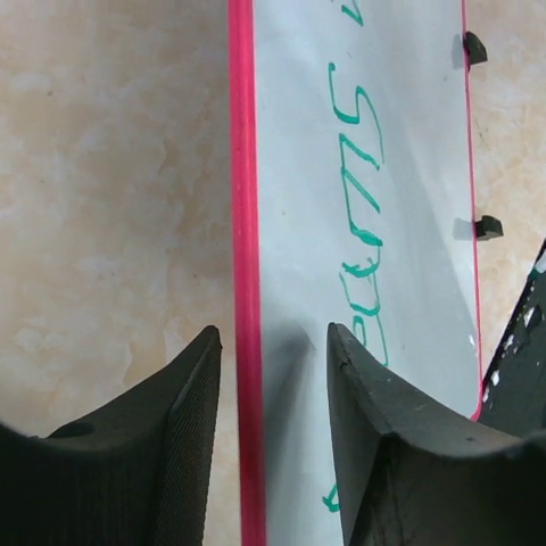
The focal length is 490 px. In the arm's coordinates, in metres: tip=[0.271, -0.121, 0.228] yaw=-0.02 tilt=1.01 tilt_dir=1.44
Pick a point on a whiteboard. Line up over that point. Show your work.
Whiteboard: pixel (361, 232)
Where the gripper would land: (274, 336)
Gap right in the picture ≈ 0.039 m
Gap up in the picture ≈ 0.041 m
Picture right, in the arm's axes = (cos(yaw), sin(yaw)) = (cos(-0.02), sin(-0.02)) = (1.000, -0.020)
Picture up, in the arm's axes = (-sin(yaw), cos(yaw)) = (0.020, 1.000)
Move = gap right × picture right + gap up × picture up = 0.039 × (1.000, -0.020) + 0.041 × (0.020, 1.000) = (0.040, 0.040) m
Goal = tip + move = (0.271, -0.121) + (0.040, 0.040) = (0.311, -0.081) m
Distance to move = √(0.040² + 0.040²) = 0.057 m
Lined up to begin with (within 0.02 m)? 0.057 ≥ 0.02, so no
